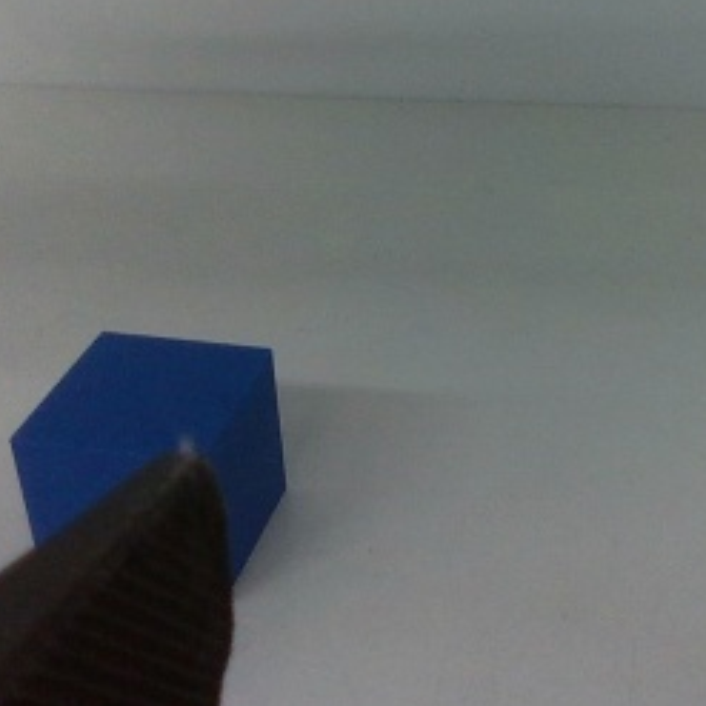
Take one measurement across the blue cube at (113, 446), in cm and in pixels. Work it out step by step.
Actual size ≈ 7.2 cm
Opposite edges: (15, 436), (280, 464)
Size in the image = √((280 - 15)² + (464 - 436)²) = 266 px
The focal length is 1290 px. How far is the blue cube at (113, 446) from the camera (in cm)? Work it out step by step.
Distance from the camera = focal length · actual size / size in the image = 1290 · 7.2 / 266 = 34.9 cm
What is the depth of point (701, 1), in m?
0.625
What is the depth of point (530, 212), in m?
0.550
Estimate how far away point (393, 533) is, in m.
0.371
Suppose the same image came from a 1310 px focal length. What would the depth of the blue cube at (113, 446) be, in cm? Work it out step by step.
Distance from the camera = focal length · actual size / size in the image = 1310 · 7.2 / 266 = 35.5 cm
